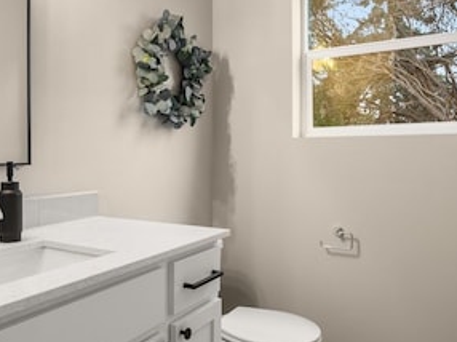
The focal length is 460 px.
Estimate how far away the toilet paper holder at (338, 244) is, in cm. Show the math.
Edge pixels: (320, 243), (360, 243)
Actual span ≈ 20.2 cm
Span in the image = 360 − 320 = 40 px
Distance = focal length × actual span ÷ span in the image = 460 × 20.2 ÷ 40 = 232.3 cm
